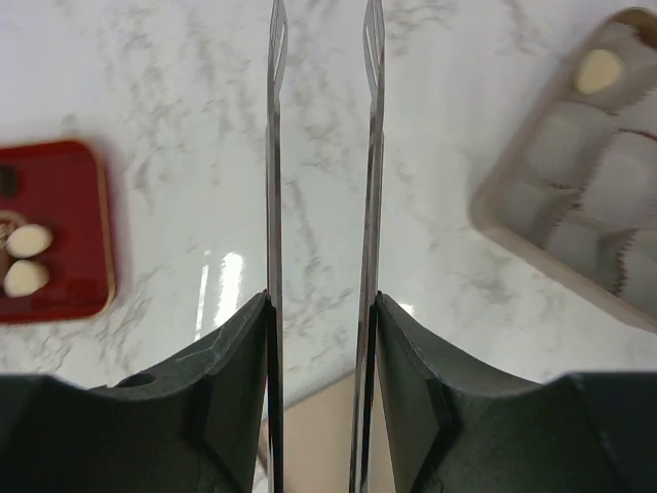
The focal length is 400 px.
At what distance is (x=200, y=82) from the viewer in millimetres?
370

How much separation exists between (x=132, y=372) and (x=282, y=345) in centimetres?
14.9

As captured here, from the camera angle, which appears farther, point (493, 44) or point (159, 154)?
point (159, 154)

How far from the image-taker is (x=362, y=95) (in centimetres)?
35.6

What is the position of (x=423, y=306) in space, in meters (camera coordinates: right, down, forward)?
(0.085, 0.052, 0.352)

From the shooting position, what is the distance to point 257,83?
365 millimetres

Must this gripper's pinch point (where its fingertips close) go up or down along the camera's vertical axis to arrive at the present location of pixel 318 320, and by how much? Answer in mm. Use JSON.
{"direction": "down", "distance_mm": 45}

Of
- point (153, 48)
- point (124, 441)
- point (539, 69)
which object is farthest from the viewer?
point (153, 48)

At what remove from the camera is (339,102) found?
358mm

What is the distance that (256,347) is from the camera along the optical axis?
0.114 metres

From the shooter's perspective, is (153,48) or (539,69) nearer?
(539,69)

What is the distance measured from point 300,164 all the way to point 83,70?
232 mm

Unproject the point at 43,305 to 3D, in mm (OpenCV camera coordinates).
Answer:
(-275, 56, 386)

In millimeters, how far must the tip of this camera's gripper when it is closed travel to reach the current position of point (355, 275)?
211

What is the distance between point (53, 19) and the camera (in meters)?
0.384

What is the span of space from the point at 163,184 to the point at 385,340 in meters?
0.318

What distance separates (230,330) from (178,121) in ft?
1.052

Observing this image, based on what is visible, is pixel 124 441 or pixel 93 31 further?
pixel 93 31

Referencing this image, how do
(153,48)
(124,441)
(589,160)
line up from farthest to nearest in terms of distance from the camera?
(153,48), (589,160), (124,441)

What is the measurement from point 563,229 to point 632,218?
2.19 inches

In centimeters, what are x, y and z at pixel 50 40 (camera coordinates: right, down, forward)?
(-26.7, -20.0, 38.5)

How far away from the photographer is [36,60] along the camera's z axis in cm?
38.6

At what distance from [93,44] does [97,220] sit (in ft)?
0.552

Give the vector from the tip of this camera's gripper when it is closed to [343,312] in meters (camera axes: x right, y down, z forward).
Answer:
(0.017, 0.038, 0.210)

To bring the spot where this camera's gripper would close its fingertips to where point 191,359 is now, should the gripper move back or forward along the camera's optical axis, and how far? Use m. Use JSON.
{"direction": "back", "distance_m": 0.062}

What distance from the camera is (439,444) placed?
66mm

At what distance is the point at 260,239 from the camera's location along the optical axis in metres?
0.366
